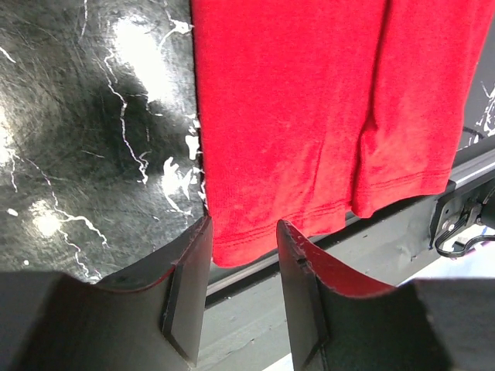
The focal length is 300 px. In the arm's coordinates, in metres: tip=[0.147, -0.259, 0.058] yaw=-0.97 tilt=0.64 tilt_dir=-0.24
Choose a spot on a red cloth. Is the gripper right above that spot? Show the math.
Red cloth: pixel (330, 100)
Going straight down, the gripper lands at: (211, 192)
Error right in the picture ≈ 0.086 m
Error up in the picture ≈ 0.049 m
Picture right, in the arm's axes = (cos(yaw), sin(yaw)) = (cos(-0.97), sin(-0.97)) = (0.565, -0.825)
Picture up, in the arm's axes = (-sin(yaw), cos(yaw)) = (0.825, 0.565)
Move = error right * picture right + error up * picture up = 0.086 * (0.565, -0.825) + 0.049 * (0.825, 0.565) = (0.089, -0.043) m
Goal = tip + move = (0.147, -0.259) + (0.089, -0.043) = (0.236, -0.302) m
Distance to move = sqrt(0.089^2 + (-0.043)^2) = 0.099 m
Lined up (within 0.02 m)? 0.099 >= 0.02, so no
